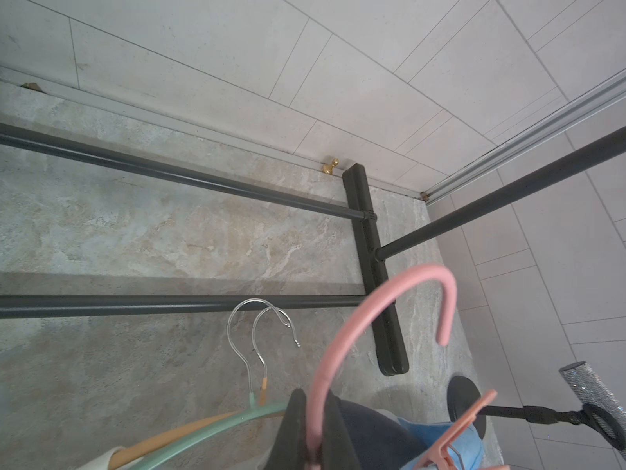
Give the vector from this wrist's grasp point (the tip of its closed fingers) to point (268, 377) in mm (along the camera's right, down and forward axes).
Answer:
(-58, 118, 238)

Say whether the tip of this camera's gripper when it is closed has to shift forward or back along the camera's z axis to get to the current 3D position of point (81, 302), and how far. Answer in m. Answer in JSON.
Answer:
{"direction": "forward", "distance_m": 0.139}

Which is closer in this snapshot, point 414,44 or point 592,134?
point 414,44

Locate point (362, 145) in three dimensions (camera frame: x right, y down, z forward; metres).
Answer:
(0.098, -0.166, 0.536)

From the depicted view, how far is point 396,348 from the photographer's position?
42.5cm

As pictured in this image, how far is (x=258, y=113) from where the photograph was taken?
0.43 meters

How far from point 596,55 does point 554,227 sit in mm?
288

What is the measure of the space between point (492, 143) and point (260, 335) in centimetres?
63.1

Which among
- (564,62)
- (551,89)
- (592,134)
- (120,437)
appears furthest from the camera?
(592,134)

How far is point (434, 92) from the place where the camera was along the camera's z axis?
17.67 inches

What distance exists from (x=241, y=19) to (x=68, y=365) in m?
0.38

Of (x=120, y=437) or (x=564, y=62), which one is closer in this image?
(x=120, y=437)

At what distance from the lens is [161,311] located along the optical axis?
267mm

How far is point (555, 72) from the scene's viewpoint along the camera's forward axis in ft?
1.48

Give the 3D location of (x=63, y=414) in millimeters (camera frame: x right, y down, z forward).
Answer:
(-218, 146, 222)

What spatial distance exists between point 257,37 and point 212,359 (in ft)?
1.21

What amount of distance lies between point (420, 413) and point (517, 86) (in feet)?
1.84

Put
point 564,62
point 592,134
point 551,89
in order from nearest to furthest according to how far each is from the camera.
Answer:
1. point 564,62
2. point 551,89
3. point 592,134

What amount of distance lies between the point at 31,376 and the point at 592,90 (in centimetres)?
88.8

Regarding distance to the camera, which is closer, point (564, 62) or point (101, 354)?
point (101, 354)

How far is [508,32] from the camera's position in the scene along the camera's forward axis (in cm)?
37.6

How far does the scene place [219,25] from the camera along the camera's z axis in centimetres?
31.7

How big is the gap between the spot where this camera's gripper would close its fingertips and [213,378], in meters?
0.25

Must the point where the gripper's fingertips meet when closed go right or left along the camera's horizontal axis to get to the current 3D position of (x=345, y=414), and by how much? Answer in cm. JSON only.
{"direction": "right", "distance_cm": 3.6}

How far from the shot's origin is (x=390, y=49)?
37.1cm

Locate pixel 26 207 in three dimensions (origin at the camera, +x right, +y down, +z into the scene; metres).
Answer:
(-0.282, -0.025, 0.258)

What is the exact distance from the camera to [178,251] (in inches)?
12.72
